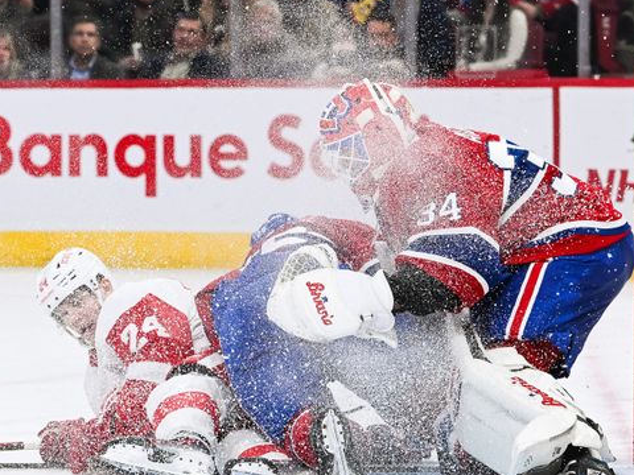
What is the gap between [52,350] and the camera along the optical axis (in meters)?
13.5

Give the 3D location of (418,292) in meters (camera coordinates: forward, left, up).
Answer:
(7.67, -0.20, -0.11)

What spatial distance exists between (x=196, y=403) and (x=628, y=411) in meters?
2.88

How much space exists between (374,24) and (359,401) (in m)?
9.31

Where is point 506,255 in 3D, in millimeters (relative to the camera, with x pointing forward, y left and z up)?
(8333, -400, -38)

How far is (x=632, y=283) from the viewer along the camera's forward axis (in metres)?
17.9

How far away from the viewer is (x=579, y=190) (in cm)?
851

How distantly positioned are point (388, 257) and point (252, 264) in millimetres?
318

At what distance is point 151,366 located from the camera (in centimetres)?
851

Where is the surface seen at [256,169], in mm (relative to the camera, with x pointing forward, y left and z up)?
(18178, 276, 313)

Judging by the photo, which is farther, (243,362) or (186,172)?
(186,172)

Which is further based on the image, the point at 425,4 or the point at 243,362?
the point at 425,4

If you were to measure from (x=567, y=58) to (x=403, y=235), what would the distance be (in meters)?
9.88

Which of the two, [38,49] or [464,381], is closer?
[464,381]

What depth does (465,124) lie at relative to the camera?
1772cm

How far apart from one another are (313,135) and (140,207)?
0.88m

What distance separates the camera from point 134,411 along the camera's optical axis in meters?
8.39

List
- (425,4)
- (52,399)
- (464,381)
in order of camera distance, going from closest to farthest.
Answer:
1. (464,381)
2. (52,399)
3. (425,4)

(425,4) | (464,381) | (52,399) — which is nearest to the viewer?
(464,381)

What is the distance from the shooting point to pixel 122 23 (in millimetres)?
18377

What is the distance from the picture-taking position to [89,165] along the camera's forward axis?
60.2 ft

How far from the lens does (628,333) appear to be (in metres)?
14.2

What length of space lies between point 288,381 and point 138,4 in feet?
33.9
